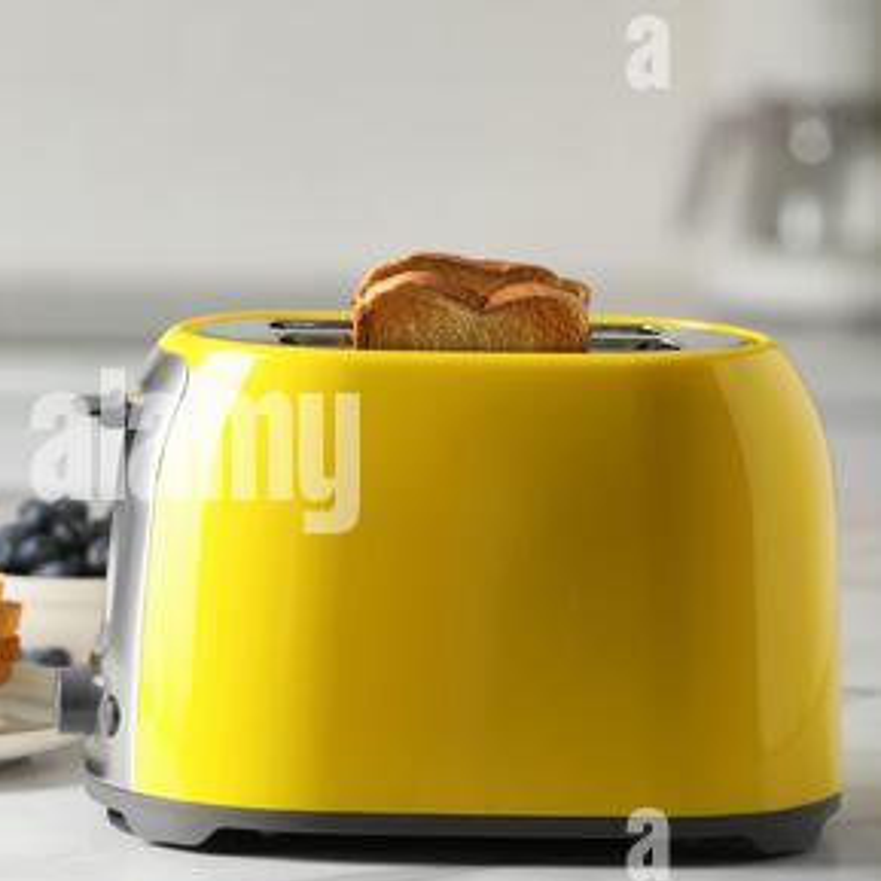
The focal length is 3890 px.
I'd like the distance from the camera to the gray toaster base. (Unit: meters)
1.44
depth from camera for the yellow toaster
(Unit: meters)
1.43
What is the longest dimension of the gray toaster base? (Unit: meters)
0.28
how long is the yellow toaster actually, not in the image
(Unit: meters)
0.27
